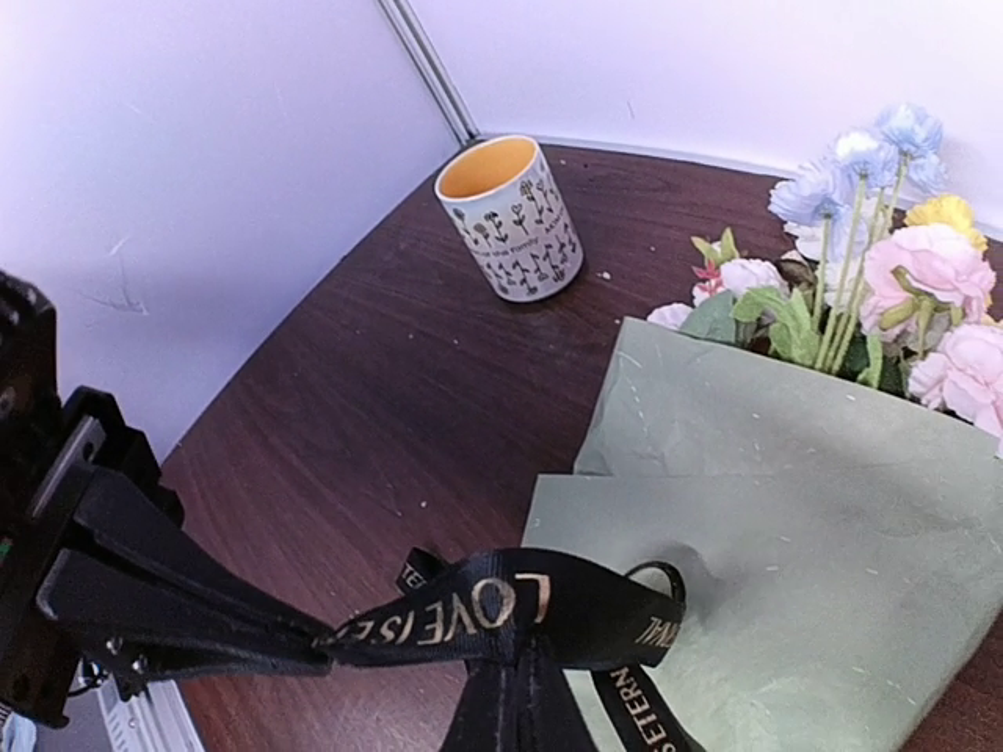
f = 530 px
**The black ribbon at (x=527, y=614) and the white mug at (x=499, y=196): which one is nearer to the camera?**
Closer: the black ribbon

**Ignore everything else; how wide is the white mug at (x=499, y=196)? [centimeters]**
It measures about 8.3 cm.

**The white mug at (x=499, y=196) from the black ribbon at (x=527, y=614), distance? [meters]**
Approximately 0.327 m.

